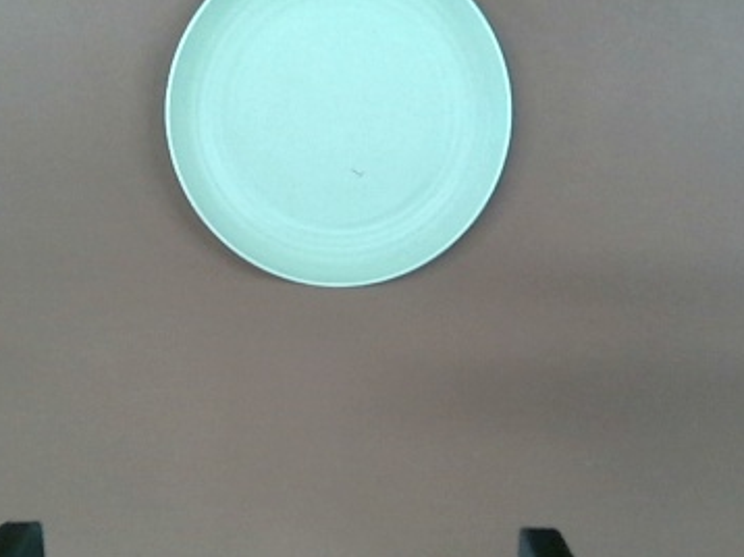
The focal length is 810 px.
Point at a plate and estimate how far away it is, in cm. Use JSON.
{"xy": [339, 94], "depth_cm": 54.0}
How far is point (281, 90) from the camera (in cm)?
53.9
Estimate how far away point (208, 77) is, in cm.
53.1
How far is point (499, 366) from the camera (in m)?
0.582
